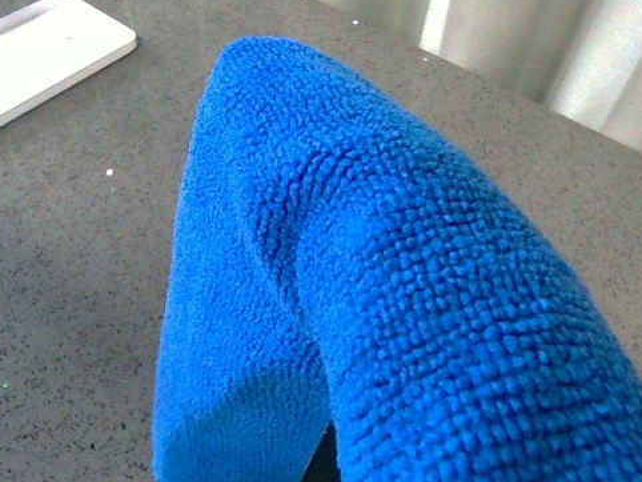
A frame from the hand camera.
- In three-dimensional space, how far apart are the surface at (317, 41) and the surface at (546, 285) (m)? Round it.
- About 0.48m
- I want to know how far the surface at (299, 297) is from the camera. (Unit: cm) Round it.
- About 8cm
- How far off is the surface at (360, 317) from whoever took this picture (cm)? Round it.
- About 6cm
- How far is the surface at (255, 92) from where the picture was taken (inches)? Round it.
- About 4in
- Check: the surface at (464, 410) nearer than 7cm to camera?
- Yes
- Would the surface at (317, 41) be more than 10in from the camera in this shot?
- Yes
